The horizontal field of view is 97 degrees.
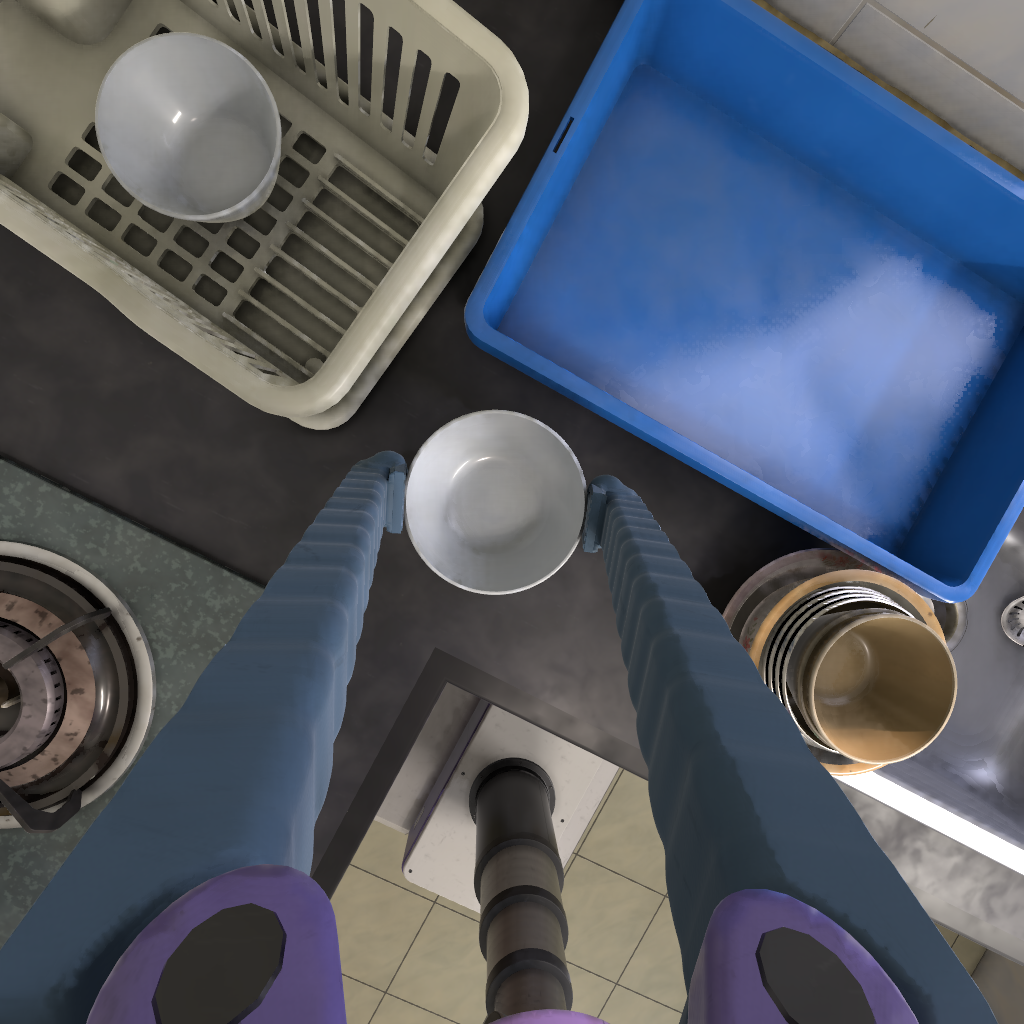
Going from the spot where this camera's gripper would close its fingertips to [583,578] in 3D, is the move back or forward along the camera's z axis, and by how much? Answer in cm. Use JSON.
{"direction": "forward", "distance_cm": 11.0}

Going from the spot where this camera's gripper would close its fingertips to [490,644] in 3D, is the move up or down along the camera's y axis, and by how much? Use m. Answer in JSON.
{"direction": "down", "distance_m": 0.129}

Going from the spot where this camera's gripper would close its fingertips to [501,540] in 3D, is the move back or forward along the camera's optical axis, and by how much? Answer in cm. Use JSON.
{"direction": "forward", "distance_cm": 3.0}

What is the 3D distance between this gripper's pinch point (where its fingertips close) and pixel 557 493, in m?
0.046

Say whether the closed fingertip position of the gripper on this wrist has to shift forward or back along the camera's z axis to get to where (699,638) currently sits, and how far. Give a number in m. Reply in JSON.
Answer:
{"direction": "back", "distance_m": 0.190}

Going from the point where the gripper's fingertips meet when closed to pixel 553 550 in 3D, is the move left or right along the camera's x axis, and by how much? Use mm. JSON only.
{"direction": "right", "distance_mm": 39}

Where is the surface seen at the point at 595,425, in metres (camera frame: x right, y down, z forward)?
(0.075, -0.078, 0.405)

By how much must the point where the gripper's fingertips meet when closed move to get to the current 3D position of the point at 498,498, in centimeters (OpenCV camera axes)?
(0.0, -0.2, 2.9)

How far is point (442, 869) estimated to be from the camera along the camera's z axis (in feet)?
3.369

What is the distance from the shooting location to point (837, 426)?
41.5 centimetres

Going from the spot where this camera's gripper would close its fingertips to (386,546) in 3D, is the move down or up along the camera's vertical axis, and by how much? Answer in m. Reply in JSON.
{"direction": "down", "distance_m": 0.039}

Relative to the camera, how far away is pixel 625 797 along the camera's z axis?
1.296 metres

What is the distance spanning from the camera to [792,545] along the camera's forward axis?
0.422 meters

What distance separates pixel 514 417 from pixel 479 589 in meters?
0.114

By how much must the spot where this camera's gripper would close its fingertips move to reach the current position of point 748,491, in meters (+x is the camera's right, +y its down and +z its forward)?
(0.194, -0.008, 0.048)

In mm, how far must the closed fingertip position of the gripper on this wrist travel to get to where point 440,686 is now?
207

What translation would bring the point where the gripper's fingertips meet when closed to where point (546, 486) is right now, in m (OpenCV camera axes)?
(0.035, -0.010, 0.024)

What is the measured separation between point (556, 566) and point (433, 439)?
11.4cm

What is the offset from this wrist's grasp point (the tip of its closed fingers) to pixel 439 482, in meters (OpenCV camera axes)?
(-0.041, -0.013, 0.015)

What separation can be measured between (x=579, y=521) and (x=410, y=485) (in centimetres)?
11.2
